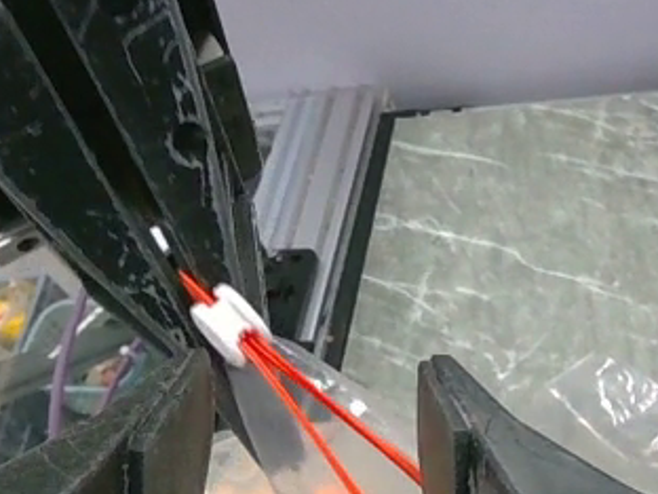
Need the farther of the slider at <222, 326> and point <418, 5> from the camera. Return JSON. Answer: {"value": "point <418, 5>"}
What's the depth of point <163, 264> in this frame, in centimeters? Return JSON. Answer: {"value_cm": 17.9}
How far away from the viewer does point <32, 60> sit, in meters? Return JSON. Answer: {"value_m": 0.155}
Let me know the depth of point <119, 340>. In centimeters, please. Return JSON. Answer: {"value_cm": 69.9}
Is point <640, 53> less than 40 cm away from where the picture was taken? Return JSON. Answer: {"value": false}
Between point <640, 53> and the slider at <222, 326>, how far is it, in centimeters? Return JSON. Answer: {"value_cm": 60.7}
